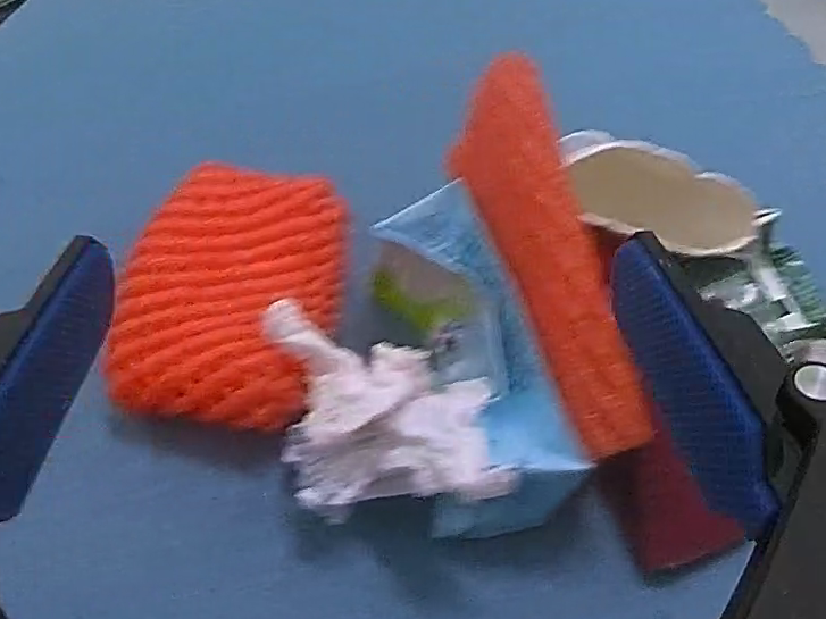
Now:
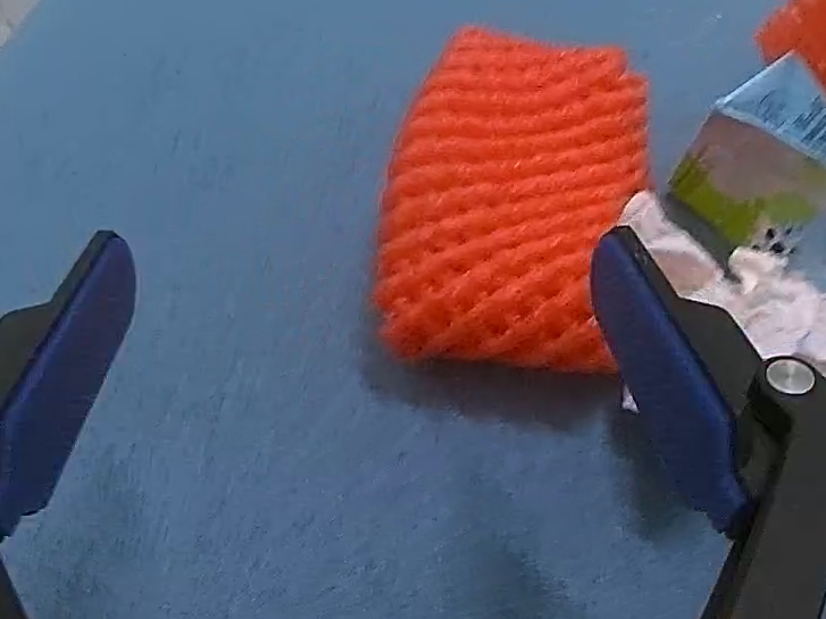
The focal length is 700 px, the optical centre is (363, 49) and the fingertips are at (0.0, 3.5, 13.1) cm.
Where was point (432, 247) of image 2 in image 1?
[139, 333]
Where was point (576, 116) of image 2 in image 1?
[273, 235]
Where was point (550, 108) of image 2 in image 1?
[253, 229]
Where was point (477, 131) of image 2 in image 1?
[189, 247]
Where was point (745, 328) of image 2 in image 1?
[319, 413]
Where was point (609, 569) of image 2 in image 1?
[269, 580]
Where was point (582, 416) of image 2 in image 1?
[260, 461]
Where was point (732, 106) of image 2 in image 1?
[390, 228]
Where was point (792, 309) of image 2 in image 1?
[379, 396]
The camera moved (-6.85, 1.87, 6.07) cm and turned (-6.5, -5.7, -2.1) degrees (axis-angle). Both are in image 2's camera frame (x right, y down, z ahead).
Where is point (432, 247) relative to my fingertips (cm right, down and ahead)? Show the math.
In image 1: (139, 333)
Lens distortion: too large to triangulate
Estimated depth ~ 15.5 cm
Right of the camera = (x - centre x) * depth / focal length = (432 - 363) * 15.5 / 700 = 1.5 cm
Down from the camera = (y - centre y) * depth / focal length = (247 - 49) * 15.5 / 700 = 4.4 cm
Offset = (right, down, depth) - fingertips = (1.5, 4.4, 15.5) - (0.0, 3.5, 13.1) = (1.5, 0.9, 2.4) cm
Between the fingers? no
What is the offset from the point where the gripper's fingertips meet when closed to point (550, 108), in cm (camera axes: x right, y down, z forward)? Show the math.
In image 1: (253, 229)
Lens distortion: small
Corrected for the turn = (253, 229) rotated by (6.5, 5.7, 2.1) degrees = (320, 142)
Disparity in x = 320 - 550 = -230 px
Pixels from centre = 320 - 363 = -43 px
Depth = (focal length * move right - pixels from centre * move ahead) / disparity = (700 * (-6.85) - (-43) * 6.07) / (-230) = (-4795 - (-261.01)) / (-230) = -4533.99 / (-230) = 19.7 cm
Right of the camera = (x - centre x) * depth / focal length = (550 - 363) * 19.7 / 700 = 5.3 cm
Down from the camera = (y - centre y) * depth / focal length = (108 - 49) * 19.7 / 700 = 1.7 cm
Offset = (right, down, depth) - fingertips = (5.3, 1.7, 19.7) - (0.0, 3.5, 13.1) = (5.3, -1.8, 6.6) cm
Between the fingers? no
